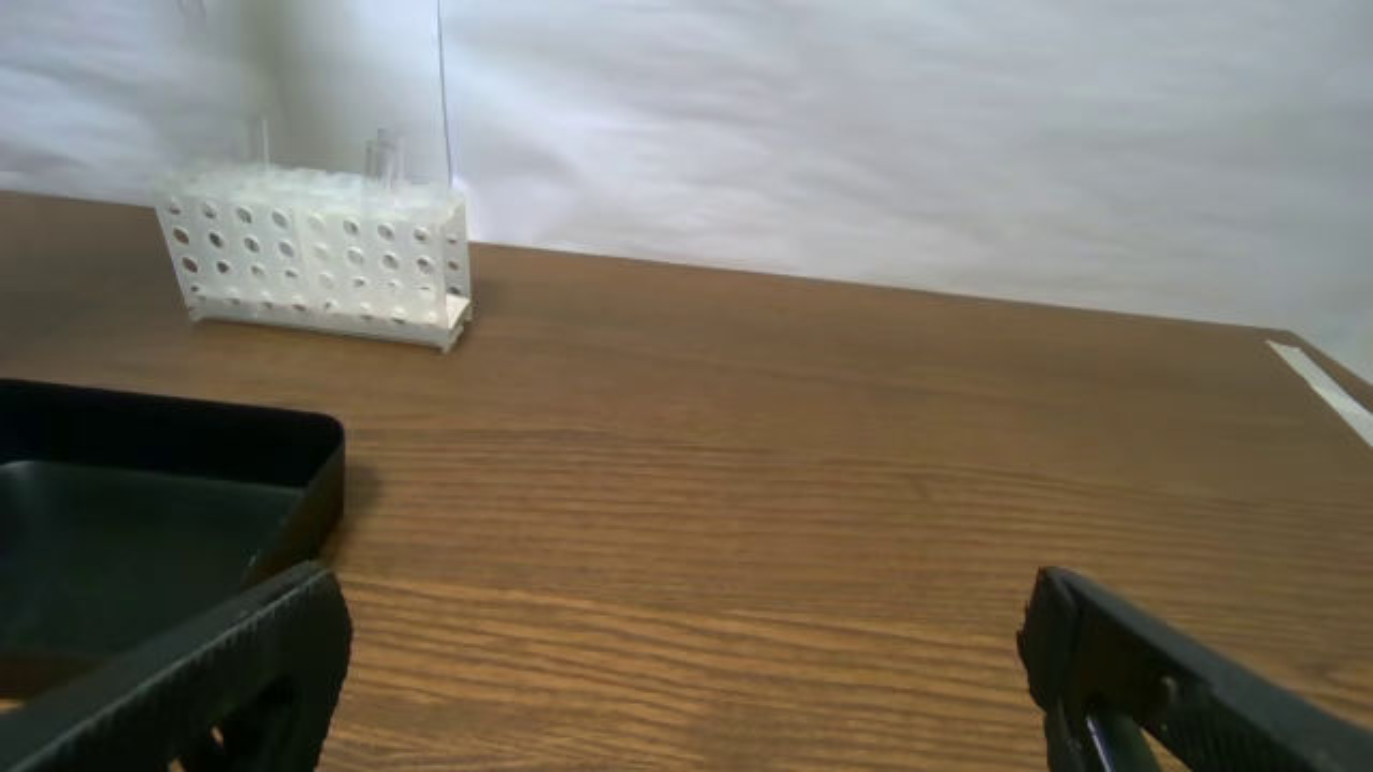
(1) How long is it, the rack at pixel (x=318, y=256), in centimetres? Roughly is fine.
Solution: 19 cm
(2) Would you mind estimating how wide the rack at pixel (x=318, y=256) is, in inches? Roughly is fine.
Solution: 4 in
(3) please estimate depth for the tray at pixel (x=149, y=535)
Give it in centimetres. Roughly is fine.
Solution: 31 cm
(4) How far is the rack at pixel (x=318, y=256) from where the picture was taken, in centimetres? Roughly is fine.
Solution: 45 cm
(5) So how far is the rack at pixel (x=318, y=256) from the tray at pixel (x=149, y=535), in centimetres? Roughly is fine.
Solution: 20 cm
